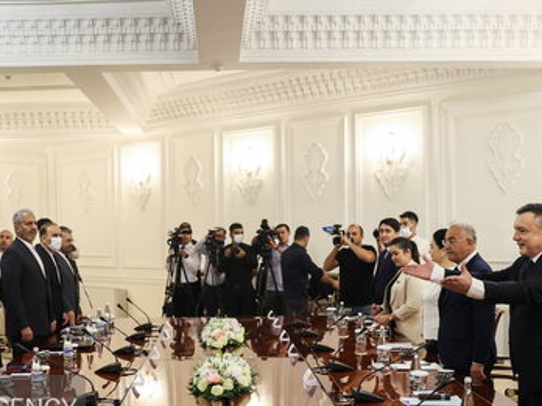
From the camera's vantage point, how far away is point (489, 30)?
631cm

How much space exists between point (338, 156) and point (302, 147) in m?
0.54

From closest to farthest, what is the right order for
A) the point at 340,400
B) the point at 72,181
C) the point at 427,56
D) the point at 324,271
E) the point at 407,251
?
the point at 340,400 → the point at 407,251 → the point at 427,56 → the point at 324,271 → the point at 72,181

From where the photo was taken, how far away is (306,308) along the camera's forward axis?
294 inches

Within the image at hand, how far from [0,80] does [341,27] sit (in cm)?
497

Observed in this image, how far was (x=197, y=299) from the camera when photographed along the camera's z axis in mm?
8704

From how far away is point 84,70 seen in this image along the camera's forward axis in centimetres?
648

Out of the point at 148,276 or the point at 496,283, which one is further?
the point at 148,276

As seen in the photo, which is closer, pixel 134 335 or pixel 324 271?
pixel 134 335

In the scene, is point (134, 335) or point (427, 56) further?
point (427, 56)

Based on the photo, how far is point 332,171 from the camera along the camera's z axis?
896 cm

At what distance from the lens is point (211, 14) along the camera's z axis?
207 inches

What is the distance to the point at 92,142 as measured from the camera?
37.8 ft

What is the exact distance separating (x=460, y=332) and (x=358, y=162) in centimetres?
464

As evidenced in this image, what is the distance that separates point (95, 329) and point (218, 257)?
10.7ft

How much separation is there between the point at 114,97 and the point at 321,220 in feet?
9.09

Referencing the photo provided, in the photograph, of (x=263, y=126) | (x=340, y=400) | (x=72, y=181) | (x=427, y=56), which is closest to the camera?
(x=340, y=400)

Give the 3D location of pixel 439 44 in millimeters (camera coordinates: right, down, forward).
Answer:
(1355, -1277, 6318)

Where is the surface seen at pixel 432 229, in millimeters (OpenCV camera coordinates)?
(1669, 278, 8078)

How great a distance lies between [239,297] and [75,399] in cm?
509

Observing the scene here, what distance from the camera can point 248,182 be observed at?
32.1 feet

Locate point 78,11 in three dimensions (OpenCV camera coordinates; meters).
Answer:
(-1.52, -1.51, 6.03)

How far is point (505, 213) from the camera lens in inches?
298
